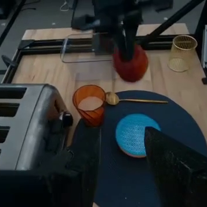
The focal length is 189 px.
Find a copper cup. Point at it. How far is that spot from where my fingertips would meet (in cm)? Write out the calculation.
Where the fingertips would meet: at (126, 137), depth ≈ 11.0 cm
Copper cup: at (90, 105), depth ≈ 53.5 cm
Ahead = object depth - fingertip depth = 53.5 - 11.0 = 42.5 cm
Right of the fingertips ≈ -6.2 cm
Down from the fingertips ≈ -1.7 cm
Distance = √(ahead² + right² + down²) = √(42.5² + (-6.2)² + (-1.7)²) = 43.0 cm
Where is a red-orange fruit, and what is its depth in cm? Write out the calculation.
Position in the image: (131, 63)
Edges: (113, 66), (148, 61)
Apparent span = √((148 - 113)² + (66 - 61)²) = 35 px
Physical span ≈ 7.3 cm
Depth = focal length · physical span / apparent span = 189 · 7.3 / 35 = 39.4 cm
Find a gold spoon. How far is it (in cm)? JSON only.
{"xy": [136, 100], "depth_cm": 62.6}
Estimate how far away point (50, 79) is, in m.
0.711
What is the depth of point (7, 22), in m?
2.548
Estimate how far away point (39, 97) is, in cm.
42.4
